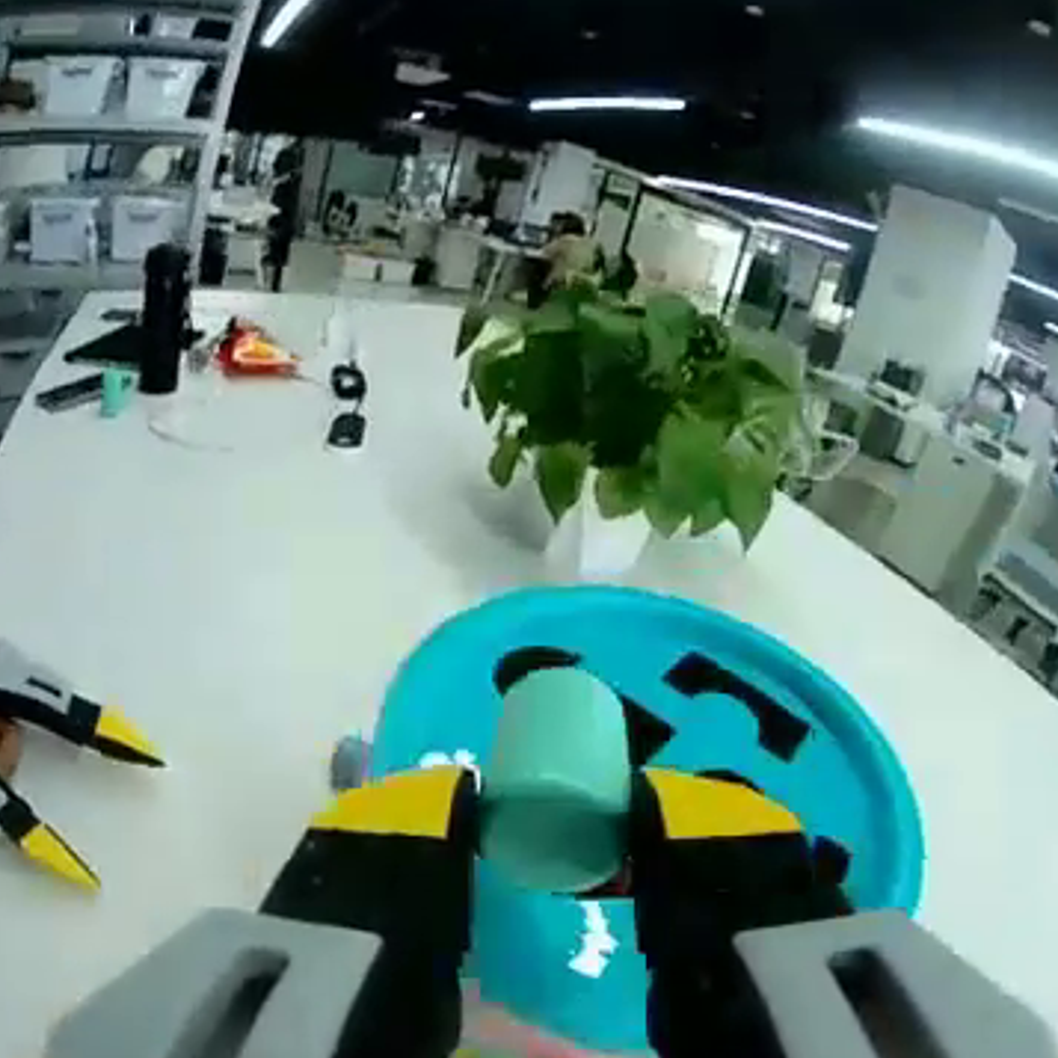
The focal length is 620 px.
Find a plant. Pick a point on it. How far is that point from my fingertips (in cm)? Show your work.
Where the fingertips would meet: pixel (582, 746), depth ≈ 12.8 cm
Plant: pixel (641, 392), depth ≈ 55.2 cm
Forward = object depth - fingertip depth = 55.2 - 12.8 = 42.4 cm
Right of the fingertips ≈ 8.9 cm
Down from the fingertips ≈ -14.6 cm
Distance = sqrt(forward^2 + right^2 + down^2) = sqrt(42.4^2 + 8.9^2 + (-14.6)^2) = 45.7 cm
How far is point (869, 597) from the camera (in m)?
0.78
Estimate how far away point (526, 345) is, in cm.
54.8
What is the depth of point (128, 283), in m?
1.82
